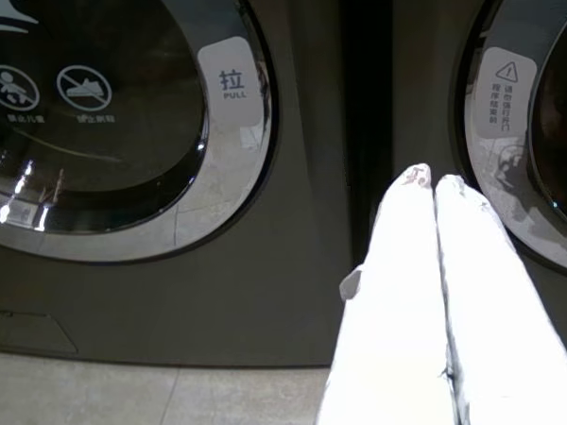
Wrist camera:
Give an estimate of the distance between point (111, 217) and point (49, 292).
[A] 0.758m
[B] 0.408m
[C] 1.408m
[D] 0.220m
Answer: [D]
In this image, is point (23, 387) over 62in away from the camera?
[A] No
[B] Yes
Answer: [A]
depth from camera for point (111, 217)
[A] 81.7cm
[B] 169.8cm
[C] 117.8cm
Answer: [A]
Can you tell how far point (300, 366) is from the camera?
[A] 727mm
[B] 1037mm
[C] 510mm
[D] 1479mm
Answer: [B]
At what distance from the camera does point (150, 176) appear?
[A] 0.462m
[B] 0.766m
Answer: [B]
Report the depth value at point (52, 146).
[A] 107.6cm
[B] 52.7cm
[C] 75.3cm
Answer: [C]
